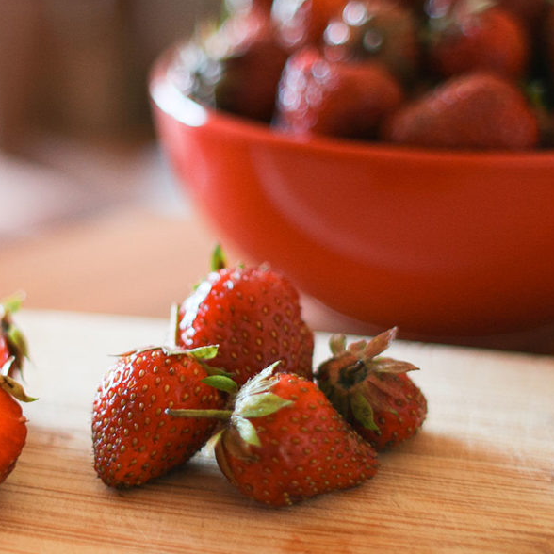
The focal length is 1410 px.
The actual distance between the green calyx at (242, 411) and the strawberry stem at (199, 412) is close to 0.8 cm.
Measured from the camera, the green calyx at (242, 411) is 27.3 cm away.
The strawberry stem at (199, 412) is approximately 0.2 cm in width.
